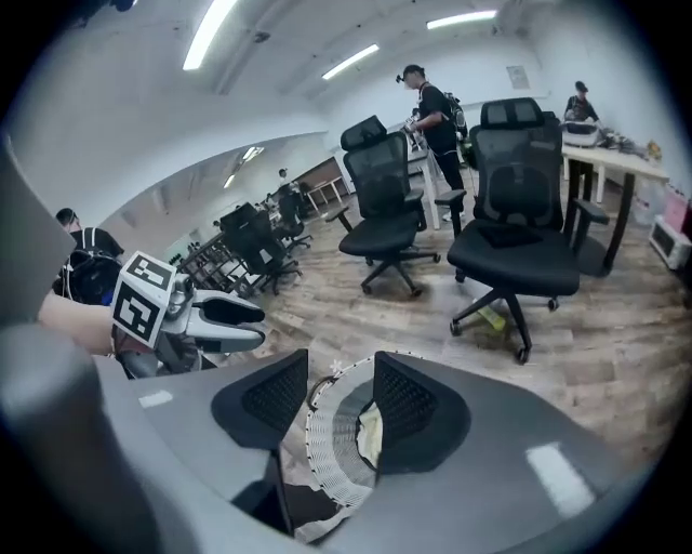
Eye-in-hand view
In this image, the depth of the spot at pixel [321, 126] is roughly 345.7 cm.
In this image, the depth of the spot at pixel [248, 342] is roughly 17.7 cm.
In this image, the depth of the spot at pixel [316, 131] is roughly 334.0 cm.
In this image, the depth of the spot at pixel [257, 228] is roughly 143.8 cm.
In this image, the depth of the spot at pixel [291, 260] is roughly 256.8 cm.
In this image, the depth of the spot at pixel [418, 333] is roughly 83.8 cm.
